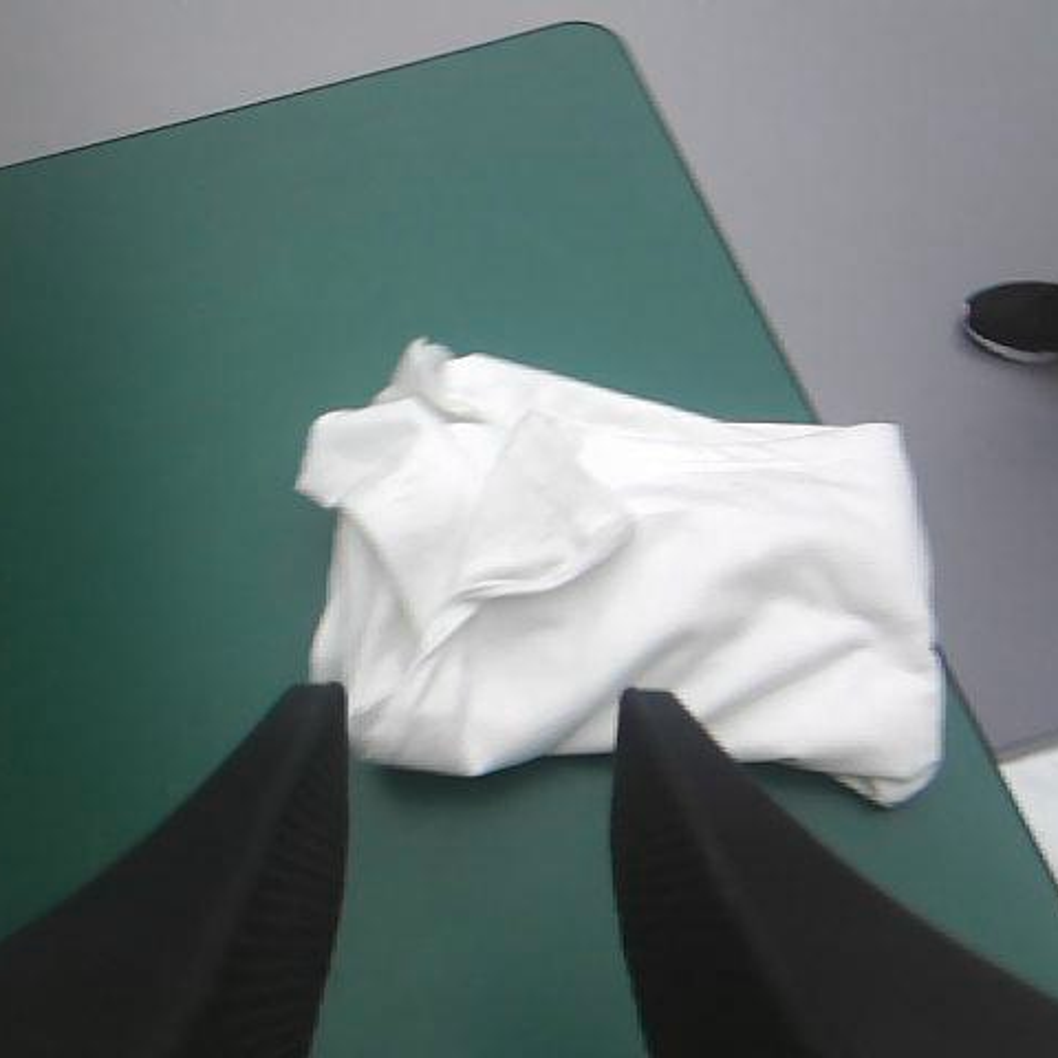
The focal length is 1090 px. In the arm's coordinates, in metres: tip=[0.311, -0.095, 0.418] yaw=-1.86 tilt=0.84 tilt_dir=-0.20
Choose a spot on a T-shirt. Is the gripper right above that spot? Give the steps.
T-shirt: pixel (646, 598)
Where the gripper would land: (544, 962)
Offset right in the image ≈ 0.046 m
Offset up in the image ≈ 0.139 m
Image right, in the arm's axes = (cos(yaw), sin(yaw)) = (cos(-1.86), sin(-1.86)) = (-0.285, -0.958)
Image up, in the arm's axes = (-sin(yaw), cos(yaw)) = (0.958, -0.285)
Move = offset right * image right + offset up * image up = 0.046 * (-0.285, -0.958) + 0.139 * (0.958, -0.285) = (0.120, -0.084) m
New position = tip + move = (0.311, -0.095) + (0.120, -0.084) = (0.431, -0.179) m
Length of the move = sqrt(0.120^2 + (-0.084)^2) = 0.146 m
Lined up (within 0.02 m)? 0.146 >= 0.02, so no
